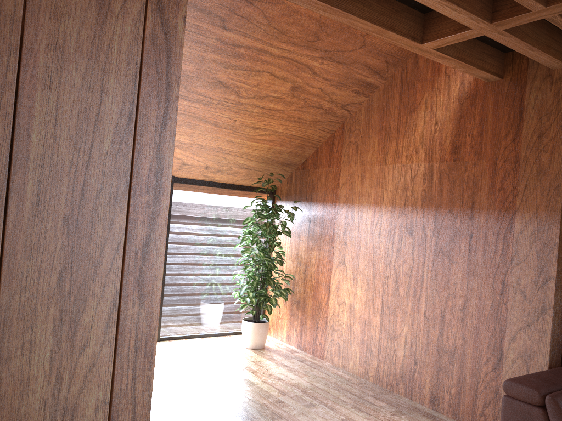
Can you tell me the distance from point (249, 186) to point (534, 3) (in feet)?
11.0

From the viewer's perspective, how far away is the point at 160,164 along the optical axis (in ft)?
4.62

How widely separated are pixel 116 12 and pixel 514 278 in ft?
8.86

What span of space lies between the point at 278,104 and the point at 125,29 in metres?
2.71

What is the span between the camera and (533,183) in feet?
9.76

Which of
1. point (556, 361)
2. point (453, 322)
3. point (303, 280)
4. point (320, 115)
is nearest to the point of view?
point (556, 361)

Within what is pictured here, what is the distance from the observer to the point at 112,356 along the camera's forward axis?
4.43 feet

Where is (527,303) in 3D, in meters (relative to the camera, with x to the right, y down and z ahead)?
(1.44, 0.55, 2.95)

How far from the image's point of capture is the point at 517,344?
9.77 feet

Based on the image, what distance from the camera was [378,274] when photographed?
3.95 metres

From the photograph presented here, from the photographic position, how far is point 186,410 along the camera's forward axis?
121 inches

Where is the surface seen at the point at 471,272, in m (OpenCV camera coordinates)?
(1.23, 0.40, 3.27)

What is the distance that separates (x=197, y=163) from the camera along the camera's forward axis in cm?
448

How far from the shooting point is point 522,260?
9.82 feet

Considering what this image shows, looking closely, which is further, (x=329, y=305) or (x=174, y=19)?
(x=329, y=305)

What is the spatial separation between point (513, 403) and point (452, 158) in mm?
1701

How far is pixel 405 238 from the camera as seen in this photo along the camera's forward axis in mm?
3750

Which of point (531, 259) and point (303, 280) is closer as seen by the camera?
point (531, 259)

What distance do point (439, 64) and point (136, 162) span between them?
289cm

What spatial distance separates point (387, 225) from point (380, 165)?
0.50 m

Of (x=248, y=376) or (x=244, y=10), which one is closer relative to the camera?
(x=244, y=10)

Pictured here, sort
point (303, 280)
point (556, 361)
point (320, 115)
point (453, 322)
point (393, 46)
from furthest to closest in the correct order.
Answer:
point (303, 280), point (320, 115), point (393, 46), point (453, 322), point (556, 361)

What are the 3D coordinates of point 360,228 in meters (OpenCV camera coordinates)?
(0.61, 0.13, 4.15)
